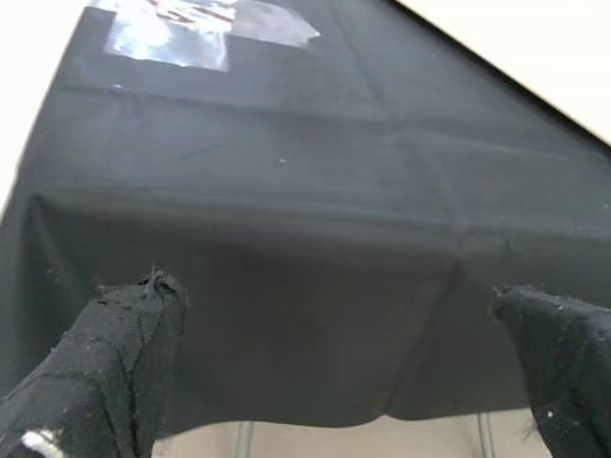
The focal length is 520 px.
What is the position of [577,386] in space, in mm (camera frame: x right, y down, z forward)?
(42, 24, 77)

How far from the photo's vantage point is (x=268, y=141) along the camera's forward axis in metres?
0.221

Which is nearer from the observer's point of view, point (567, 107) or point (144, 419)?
point (144, 419)

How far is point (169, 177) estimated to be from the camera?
190 millimetres

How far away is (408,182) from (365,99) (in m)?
0.067

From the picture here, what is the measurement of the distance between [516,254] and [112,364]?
0.602 feet

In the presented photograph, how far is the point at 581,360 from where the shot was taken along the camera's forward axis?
7.7 cm

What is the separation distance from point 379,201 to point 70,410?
0.164 meters

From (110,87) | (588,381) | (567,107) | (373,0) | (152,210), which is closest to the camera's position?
(588,381)

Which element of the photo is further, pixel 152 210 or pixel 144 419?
pixel 152 210

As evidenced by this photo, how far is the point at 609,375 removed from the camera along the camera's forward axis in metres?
0.070

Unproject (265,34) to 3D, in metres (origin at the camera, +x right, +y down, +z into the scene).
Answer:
(-0.022, -0.112, 0.298)

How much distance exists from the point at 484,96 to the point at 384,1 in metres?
0.131

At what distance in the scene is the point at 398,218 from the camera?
0.678 feet

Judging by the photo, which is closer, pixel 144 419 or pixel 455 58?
pixel 144 419

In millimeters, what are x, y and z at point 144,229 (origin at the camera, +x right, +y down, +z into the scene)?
(-55, 0, 179)

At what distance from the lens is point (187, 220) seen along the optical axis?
0.181m

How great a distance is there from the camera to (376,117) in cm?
25.9

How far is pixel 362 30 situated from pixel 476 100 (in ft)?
0.296

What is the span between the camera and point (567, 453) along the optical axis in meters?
0.078

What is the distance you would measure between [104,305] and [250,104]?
0.559 feet

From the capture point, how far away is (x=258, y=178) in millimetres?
202

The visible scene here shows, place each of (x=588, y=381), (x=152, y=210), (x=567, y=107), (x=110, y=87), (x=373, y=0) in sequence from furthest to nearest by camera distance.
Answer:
1. (x=373, y=0)
2. (x=567, y=107)
3. (x=110, y=87)
4. (x=152, y=210)
5. (x=588, y=381)
